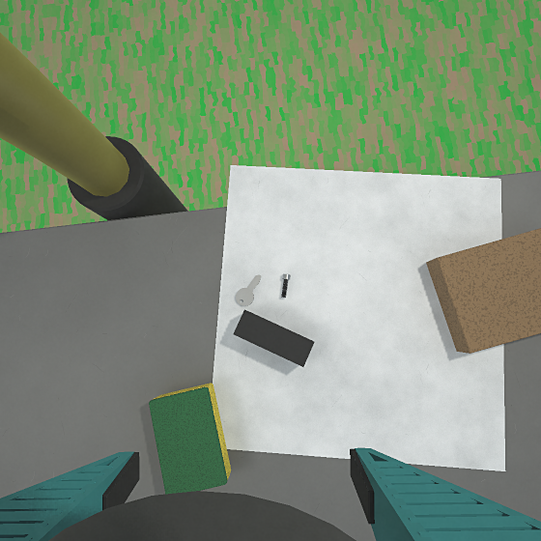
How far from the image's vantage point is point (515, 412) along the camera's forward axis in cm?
41.4

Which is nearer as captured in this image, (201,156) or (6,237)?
(6,237)

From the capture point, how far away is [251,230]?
17.74 inches

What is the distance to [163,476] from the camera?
0.384 m

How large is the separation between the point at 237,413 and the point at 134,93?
47.83 inches

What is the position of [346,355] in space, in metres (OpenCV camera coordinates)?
(0.083, 0.093, 0.428)

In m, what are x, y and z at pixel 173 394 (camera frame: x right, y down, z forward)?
(-0.099, 0.127, 0.398)

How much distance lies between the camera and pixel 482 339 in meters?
0.393

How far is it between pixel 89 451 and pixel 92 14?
57.82 inches

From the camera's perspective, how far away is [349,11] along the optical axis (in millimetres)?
1307

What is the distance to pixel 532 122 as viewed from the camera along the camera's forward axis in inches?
48.51

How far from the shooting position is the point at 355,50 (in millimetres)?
1286

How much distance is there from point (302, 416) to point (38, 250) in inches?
14.09

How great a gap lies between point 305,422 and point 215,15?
1.384m

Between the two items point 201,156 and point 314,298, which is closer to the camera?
point 314,298

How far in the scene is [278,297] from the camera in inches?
17.28

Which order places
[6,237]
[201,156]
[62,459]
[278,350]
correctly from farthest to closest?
[201,156] > [6,237] > [62,459] > [278,350]
